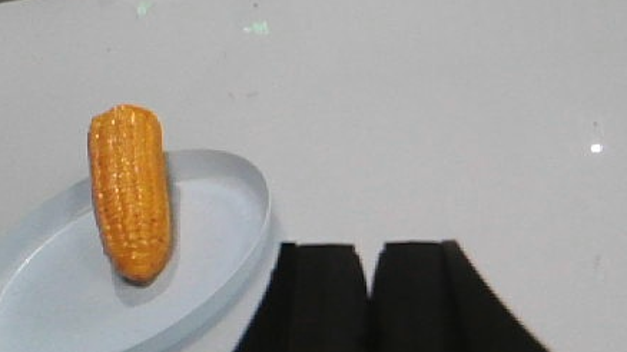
The physical width of the corn comes out to 4.1 centimetres.
In camera coordinates, the corn has a depth of 44.8 centimetres.
From the look of it, the plate is 40.3 centimetres from the camera.
